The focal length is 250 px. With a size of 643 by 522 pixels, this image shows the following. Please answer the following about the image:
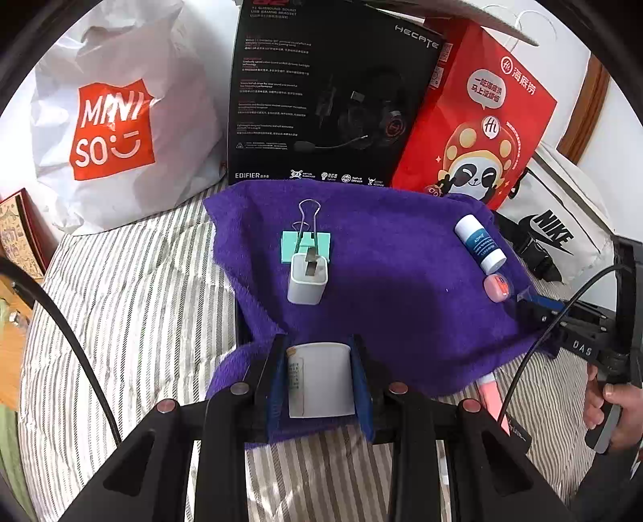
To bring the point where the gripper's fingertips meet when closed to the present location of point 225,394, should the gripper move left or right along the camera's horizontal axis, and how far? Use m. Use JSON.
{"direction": "left", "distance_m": 0.030}

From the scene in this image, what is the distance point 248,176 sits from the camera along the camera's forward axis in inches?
10.29

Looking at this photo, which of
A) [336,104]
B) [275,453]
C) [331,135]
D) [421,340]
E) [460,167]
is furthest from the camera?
[460,167]

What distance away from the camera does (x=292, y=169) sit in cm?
26.5

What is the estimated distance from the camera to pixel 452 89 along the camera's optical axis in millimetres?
182

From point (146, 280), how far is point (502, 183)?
49.5cm

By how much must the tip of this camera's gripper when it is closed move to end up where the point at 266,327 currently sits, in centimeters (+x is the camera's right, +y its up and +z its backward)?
(-3.2, 0.4, -1.9)

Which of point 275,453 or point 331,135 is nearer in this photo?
point 275,453

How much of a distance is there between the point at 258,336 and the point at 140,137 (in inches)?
6.81

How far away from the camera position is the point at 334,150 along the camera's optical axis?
25.5cm

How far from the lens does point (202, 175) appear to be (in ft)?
0.77

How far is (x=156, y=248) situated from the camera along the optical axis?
199 mm

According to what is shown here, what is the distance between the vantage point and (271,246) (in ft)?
0.70

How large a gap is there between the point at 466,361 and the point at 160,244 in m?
0.30

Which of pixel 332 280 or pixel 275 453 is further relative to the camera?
pixel 332 280

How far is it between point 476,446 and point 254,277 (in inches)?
6.37

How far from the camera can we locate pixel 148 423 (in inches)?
2.08

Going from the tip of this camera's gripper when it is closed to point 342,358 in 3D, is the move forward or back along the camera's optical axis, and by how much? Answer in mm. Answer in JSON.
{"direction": "back", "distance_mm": 28}

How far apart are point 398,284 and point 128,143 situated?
10.29 inches

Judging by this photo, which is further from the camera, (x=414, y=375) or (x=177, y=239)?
(x=177, y=239)

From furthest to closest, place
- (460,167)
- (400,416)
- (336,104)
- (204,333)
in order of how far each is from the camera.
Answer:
(460,167), (336,104), (204,333), (400,416)

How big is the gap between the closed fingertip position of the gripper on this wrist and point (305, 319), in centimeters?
5.2

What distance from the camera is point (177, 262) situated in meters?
0.20

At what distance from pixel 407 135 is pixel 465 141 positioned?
80 millimetres

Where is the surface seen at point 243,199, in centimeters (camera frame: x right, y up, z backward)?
(-6.4, 6.9, -20.1)

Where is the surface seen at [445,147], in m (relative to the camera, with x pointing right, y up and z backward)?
(0.158, 0.162, -0.244)

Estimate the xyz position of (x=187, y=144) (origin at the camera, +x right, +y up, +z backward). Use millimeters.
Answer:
(-121, 124, -181)
